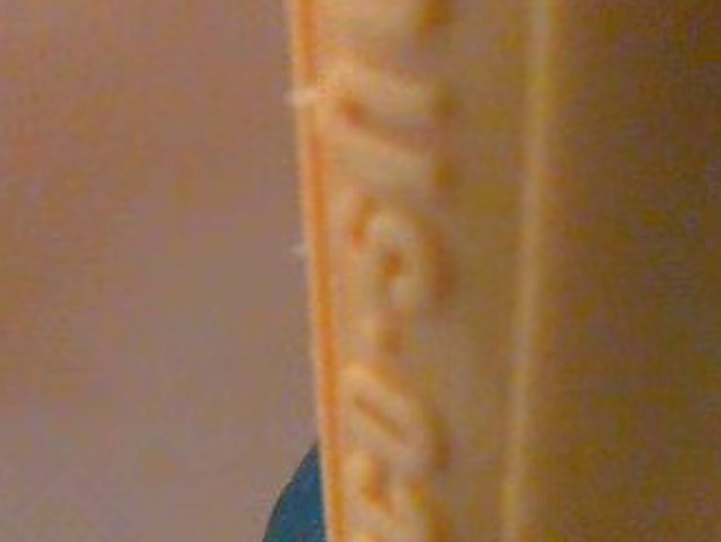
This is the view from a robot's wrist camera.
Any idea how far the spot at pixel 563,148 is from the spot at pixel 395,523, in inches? 1.2 inches
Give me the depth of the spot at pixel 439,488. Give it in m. 0.061 metres
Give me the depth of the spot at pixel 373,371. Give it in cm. 6.2 centimetres
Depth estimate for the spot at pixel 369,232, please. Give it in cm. 5.8 centimetres
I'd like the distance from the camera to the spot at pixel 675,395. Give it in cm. 5.0 centimetres
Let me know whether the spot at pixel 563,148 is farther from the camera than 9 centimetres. no
